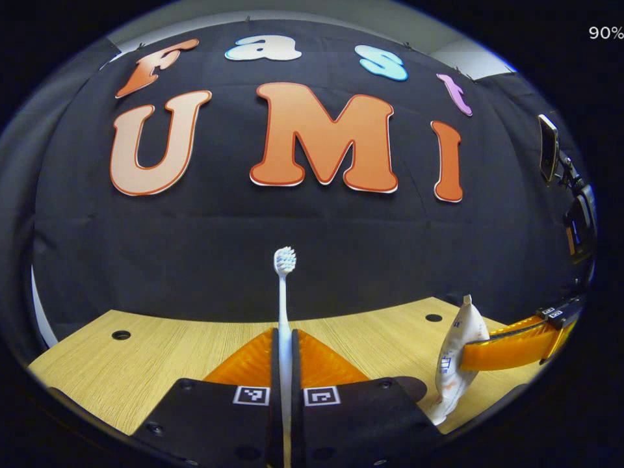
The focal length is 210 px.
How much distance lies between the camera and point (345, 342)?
430 millimetres

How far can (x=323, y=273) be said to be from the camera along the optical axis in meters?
0.529

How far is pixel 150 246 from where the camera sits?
40.1cm

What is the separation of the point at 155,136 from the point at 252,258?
0.437m

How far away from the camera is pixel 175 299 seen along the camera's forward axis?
441mm

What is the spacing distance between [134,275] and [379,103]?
0.893 m

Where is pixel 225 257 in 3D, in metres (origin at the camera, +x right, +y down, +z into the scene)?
(-0.201, 0.062, 0.455)

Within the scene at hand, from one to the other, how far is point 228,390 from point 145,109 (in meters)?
0.664

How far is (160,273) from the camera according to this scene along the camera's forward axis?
42.0cm

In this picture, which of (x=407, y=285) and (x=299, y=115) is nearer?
(x=299, y=115)

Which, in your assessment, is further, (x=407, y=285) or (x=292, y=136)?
(x=407, y=285)

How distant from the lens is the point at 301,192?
47.3 centimetres

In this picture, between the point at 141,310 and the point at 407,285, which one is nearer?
the point at 141,310

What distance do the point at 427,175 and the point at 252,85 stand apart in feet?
1.862

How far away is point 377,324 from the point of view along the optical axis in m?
0.517

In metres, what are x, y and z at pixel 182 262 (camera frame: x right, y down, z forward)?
(-0.313, 0.078, 0.430)

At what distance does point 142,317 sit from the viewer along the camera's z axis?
409mm

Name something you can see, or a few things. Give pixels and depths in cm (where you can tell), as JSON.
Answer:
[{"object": "white toothbrush", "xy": [284, 305]}, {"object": "white toothpaste tube", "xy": [454, 364]}, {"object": "wooden desktop", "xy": [162, 364], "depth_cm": 25.7}]
